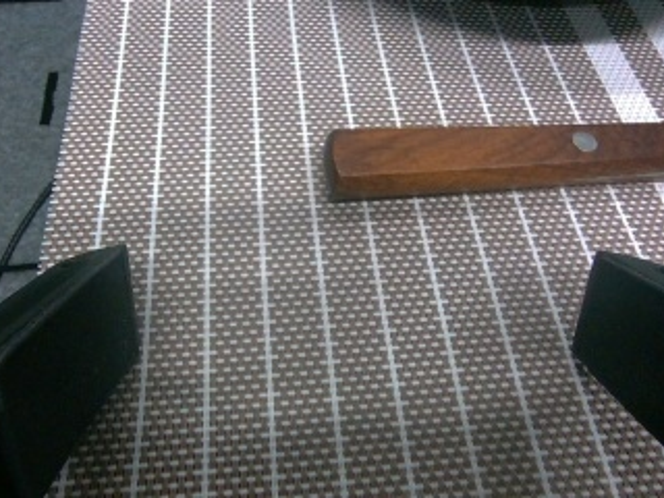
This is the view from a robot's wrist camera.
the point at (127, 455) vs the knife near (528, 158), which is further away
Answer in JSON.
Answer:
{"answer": "knife near (528, 158)"}
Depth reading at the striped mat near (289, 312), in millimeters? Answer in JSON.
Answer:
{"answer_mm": 98}
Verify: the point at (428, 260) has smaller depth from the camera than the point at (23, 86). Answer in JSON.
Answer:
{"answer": true}
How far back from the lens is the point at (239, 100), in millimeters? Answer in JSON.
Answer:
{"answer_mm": 123}
